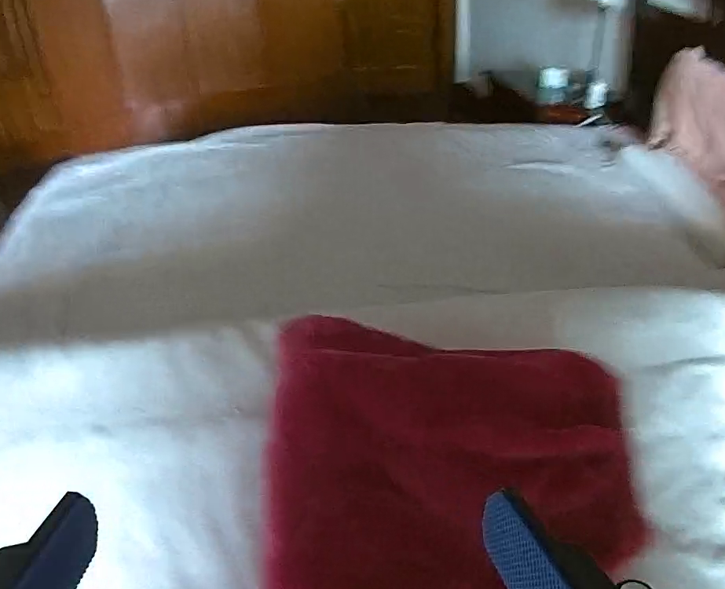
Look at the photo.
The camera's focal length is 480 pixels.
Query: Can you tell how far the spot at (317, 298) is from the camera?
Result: 79.2 centimeters.
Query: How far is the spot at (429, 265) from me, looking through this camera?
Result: 88.0 centimeters.
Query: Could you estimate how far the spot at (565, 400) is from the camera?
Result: 37.0 centimeters.
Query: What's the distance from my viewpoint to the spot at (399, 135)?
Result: 138.4 centimeters.
